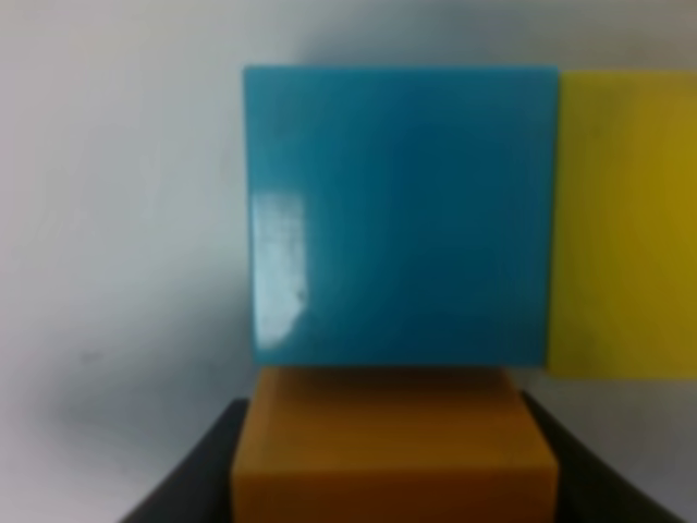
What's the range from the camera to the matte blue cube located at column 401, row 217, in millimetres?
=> 91 mm
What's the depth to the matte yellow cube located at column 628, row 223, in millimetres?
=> 91 mm
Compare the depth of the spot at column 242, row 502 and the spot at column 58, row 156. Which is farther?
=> the spot at column 58, row 156
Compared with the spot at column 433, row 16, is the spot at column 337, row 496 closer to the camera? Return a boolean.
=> true
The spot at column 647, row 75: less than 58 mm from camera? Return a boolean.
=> false
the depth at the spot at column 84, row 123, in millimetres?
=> 133 mm
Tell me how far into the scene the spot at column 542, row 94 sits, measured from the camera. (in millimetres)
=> 89 mm
